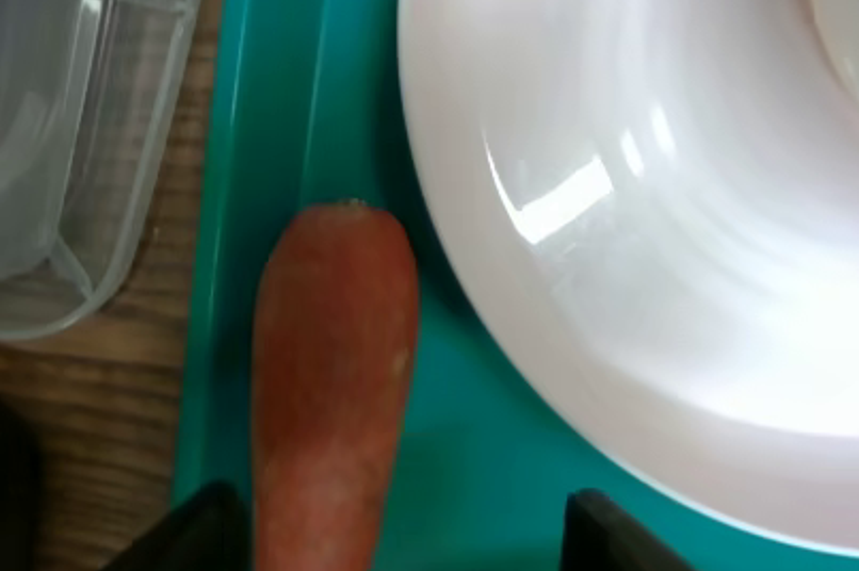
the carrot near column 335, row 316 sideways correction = left 11 mm
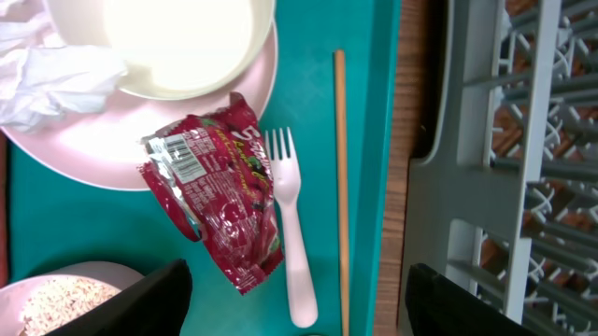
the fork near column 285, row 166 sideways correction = left 10 mm
